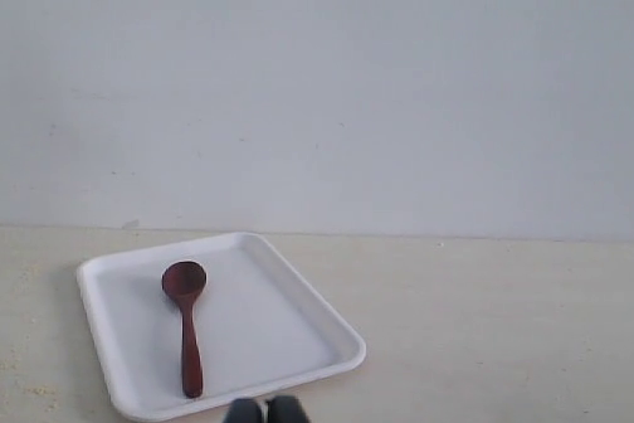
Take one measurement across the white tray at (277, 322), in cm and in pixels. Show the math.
Real span ≈ 19.5 cm
Edge pixels: (96, 347), (316, 292)
Span in the image = sqrt((316 - 96)^2 + (347 - 292)^2) = 227 px
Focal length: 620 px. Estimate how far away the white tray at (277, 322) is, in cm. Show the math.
Distance from the camera = focal length * real span / span in the image = 620 * 19.5 / 227 = 53.3 cm
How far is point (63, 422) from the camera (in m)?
0.428
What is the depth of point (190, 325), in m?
0.518
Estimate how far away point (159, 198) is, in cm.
69.0
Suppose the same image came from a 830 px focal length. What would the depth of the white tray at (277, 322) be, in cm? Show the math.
Distance from the camera = focal length * real span / span in the image = 830 * 19.5 / 227 = 71.3 cm
